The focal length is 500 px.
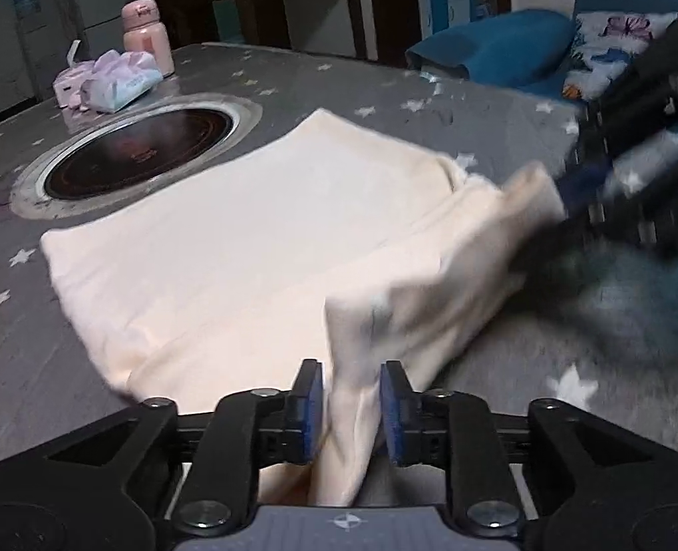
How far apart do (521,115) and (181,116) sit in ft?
1.368

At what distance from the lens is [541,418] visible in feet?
0.286

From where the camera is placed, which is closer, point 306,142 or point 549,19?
point 306,142

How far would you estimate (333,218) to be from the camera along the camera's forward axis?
0.324 m

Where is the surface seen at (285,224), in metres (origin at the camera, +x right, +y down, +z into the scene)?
(-0.036, -0.033, 0.325)

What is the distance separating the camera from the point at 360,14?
2486 mm

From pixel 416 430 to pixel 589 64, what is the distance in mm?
1569

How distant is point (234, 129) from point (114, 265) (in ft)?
0.866

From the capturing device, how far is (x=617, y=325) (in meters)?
0.218

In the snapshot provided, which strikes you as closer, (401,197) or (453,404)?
(453,404)

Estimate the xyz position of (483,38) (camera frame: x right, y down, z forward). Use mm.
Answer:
(407, -664, 1239)

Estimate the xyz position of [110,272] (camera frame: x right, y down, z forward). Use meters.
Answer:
(-0.152, -0.001, 0.305)

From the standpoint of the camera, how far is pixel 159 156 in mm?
493

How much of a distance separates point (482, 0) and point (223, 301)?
372.1 cm

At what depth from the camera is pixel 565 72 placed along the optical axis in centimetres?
142.1

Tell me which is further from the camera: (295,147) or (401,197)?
(295,147)

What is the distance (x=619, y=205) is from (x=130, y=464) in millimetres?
183

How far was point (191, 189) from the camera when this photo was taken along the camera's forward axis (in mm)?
385

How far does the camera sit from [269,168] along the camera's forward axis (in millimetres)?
396

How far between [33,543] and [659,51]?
27.4cm

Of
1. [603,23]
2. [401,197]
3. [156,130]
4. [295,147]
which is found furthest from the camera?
[603,23]

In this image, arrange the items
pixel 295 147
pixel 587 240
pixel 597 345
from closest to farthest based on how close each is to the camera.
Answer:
pixel 587 240 < pixel 597 345 < pixel 295 147

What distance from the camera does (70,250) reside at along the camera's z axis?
1.077 feet
